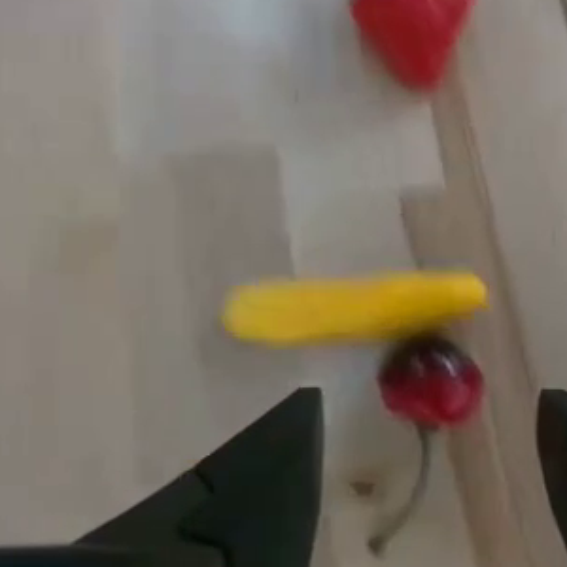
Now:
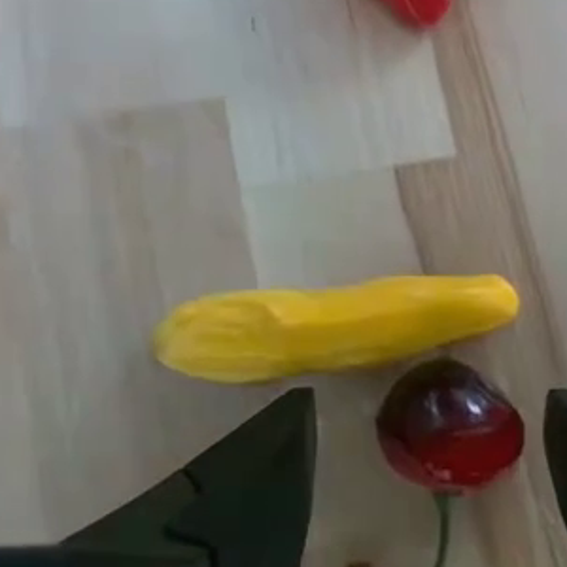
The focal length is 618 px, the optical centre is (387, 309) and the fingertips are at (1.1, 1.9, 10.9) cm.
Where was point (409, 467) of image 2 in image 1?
[400, 409]
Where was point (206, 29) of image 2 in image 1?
[264, 94]
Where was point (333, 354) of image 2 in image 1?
[349, 328]
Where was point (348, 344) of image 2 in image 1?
[360, 321]
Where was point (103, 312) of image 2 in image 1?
[186, 298]
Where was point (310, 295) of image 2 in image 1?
[334, 286]
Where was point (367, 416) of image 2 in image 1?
[371, 372]
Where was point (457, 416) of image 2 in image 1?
[437, 371]
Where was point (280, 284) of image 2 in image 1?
[313, 280]
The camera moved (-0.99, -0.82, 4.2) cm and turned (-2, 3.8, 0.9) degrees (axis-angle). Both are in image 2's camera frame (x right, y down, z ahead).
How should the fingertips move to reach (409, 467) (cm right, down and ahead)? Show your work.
Match in image 1: (400, 409)
Lens distortion: small
Without the rotation = (400, 409) rotated by (2, -3.8, -0.9) degrees = (360, 387)
Parallax in y = 387 − 467 = -80 px
Pixels from centre = 387 − 309 = 78 px
Depth = (focal length × move down − pixels from centre × move ahead) ÷ parallax = (618 × (-0.82) − 78 × 4.2) ÷ (-80) = (-506.76 − 327.6) ÷ (-80) = -834.36 ÷ (-80) = 10.4 cm
Right of the camera = (x − centre x) × depth ÷ focal length = (409 − 387) × 10.4 ÷ 618 = 0.4 cm
Down from the camera = (y − centre y) × depth ÷ focal length = (467 − 309) × 10.4 ÷ 618 = 2.7 cm
From the fingertips = (right, down, depth) − fingertips = (0.4, 2.7, 10.4) − (1.1, 1.9, 10.9) = (-0.7, 0.8, -0.5) cm
Between the fingers? yes
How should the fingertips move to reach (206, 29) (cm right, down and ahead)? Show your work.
Match in image 1: (264, 94)
Lens distortion: small
Without the rotation = (264, 94) rotated by (2, -3.8, -0.9) degrees = (215, 68)
Parallax in y = 68 − 29 = 39 px
Pixels from centre = 68 − 309 = -241 px
Depth = (focal length × move down − pixels from centre × move ahead) ÷ parallax = (618 × (-0.82) − (-241) × 4.2) ÷ 39 = (-506.76 − (-1012.2)) ÷ 39 = 505.44 ÷ 39 = 13.0 cm
Right of the camera = (x − centre x) × depth ÷ focal length = (206 − 387) × 13.0 ÷ 618 = -3.8 cm
Down from the camera = (y − centre y) × depth ÷ focal length = (29 − 309) × 13.0 ÷ 618 = -5.9 cm
From the fingertips = (right, down, depth) − fingertips = (-3.8, -5.9, 13.0) − (1.1, 1.9, 10.9) = (-4.9, -7.8, 2.1) cm
Between the fingers? no
